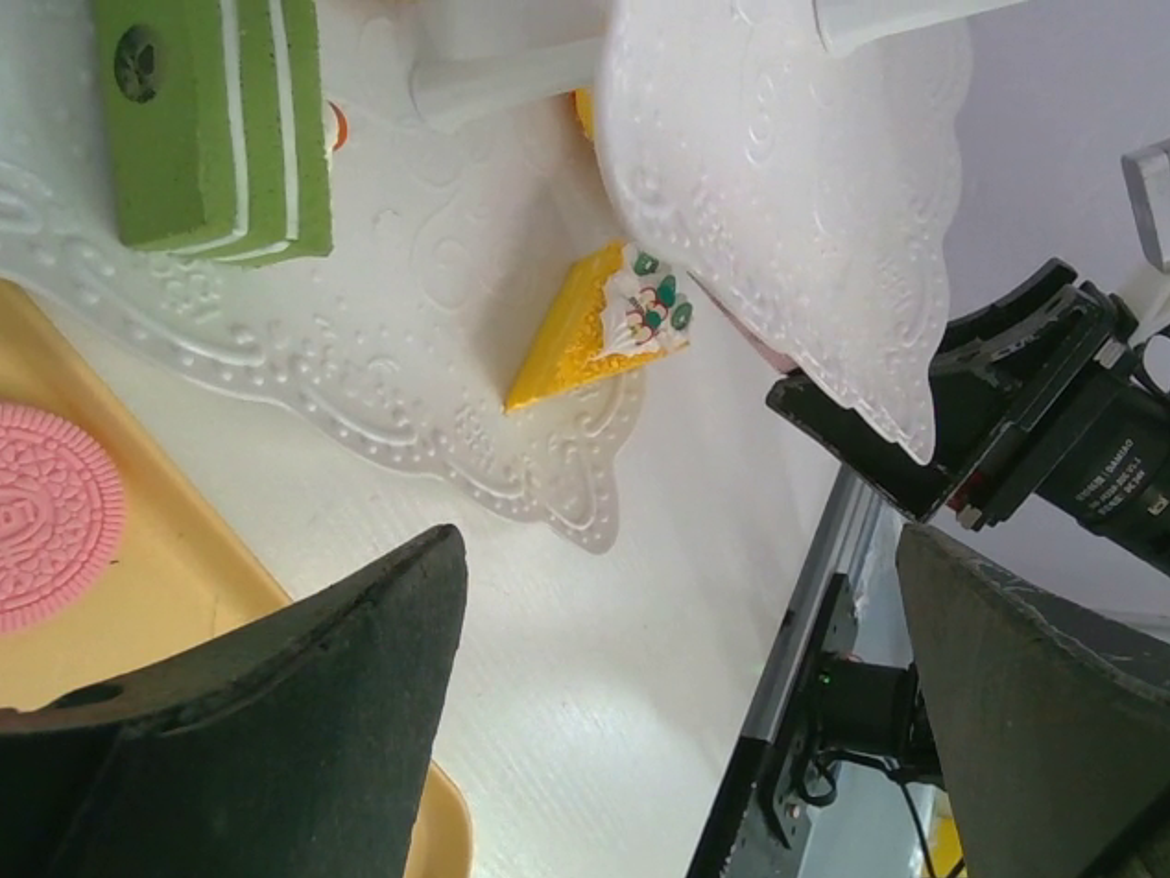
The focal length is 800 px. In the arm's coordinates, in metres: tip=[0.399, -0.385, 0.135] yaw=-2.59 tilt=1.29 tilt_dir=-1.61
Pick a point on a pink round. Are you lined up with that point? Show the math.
Pink round: pixel (15, 506)
Where the gripper would land if lowered straight down: (276, 523)
Offset right in the image ≈ -0.059 m
Offset up in the image ≈ 0.007 m
Image right, in the arm's axes = (cos(yaw), sin(yaw)) = (cos(-2.59), sin(-2.59)) = (-0.852, -0.524)
Image up, in the arm's axes = (-sin(yaw), cos(yaw)) = (0.524, -0.852)
Move = offset right × image right + offset up × image up = -0.059 × (-0.852, -0.524) + 0.007 × (0.524, -0.852) = (0.054, 0.025) m
Goal = tip + move = (0.399, -0.385) + (0.054, 0.025) = (0.453, -0.360) m
Length of the move = √(0.054² + 0.025²) = 0.060 m
Lined up (within 0.02 m)? 0.060 ≥ 0.02, so no
